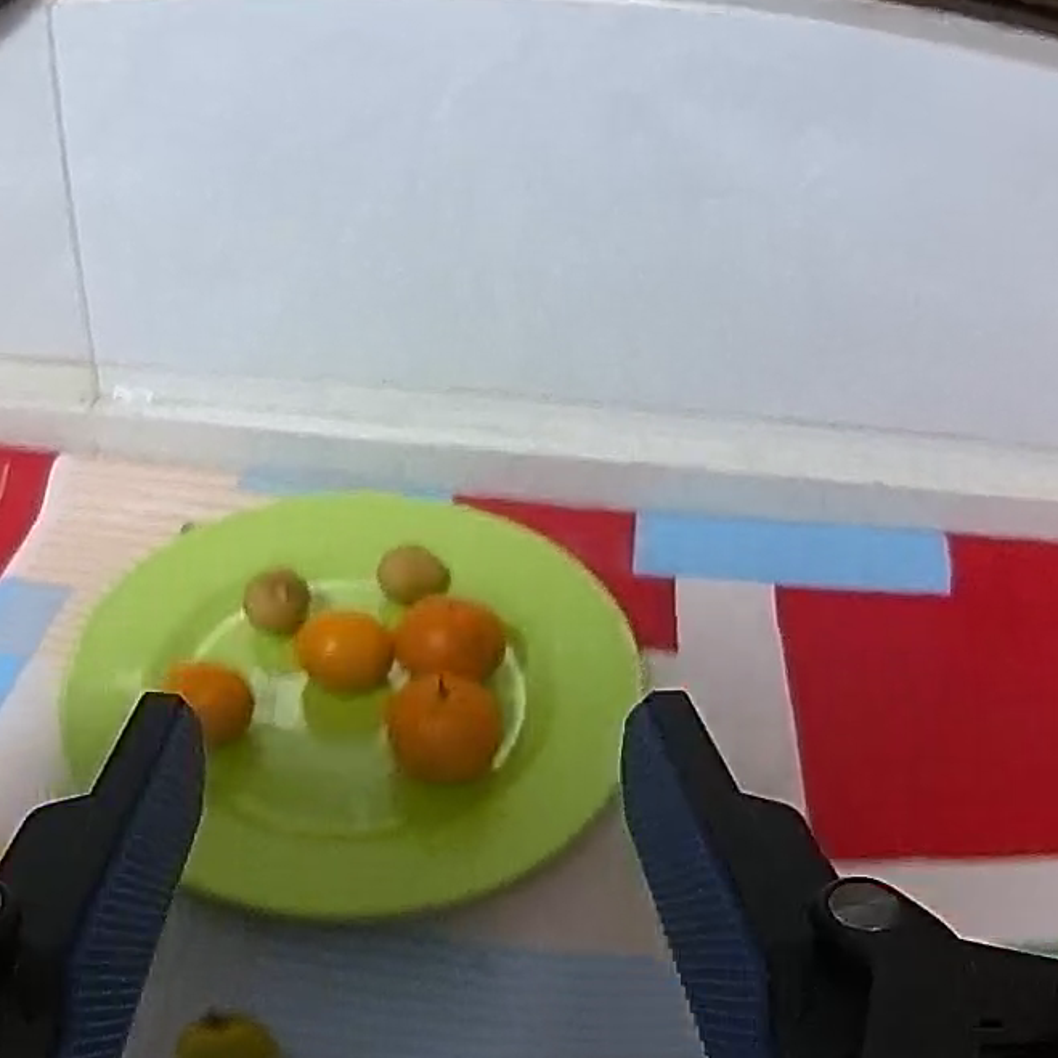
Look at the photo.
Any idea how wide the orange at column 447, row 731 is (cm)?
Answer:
3.9 cm
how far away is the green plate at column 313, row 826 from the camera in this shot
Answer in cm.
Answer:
31.9 cm
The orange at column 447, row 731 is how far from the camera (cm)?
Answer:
32.2 cm
